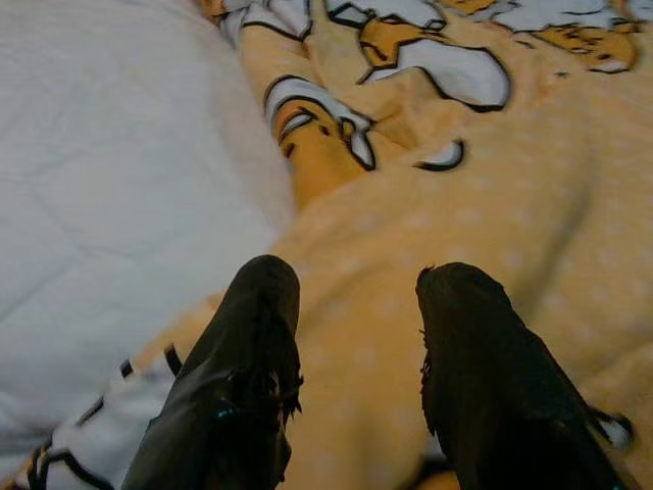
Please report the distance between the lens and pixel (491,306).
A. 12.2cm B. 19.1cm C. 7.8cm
C. 7.8cm
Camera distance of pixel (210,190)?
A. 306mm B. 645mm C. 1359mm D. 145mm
A. 306mm
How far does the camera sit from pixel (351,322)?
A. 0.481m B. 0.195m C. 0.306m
B. 0.195m
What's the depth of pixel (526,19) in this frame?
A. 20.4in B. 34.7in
A. 20.4in
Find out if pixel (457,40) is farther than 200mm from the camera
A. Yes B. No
A. Yes
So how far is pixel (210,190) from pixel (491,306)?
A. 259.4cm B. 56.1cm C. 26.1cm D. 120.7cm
C. 26.1cm
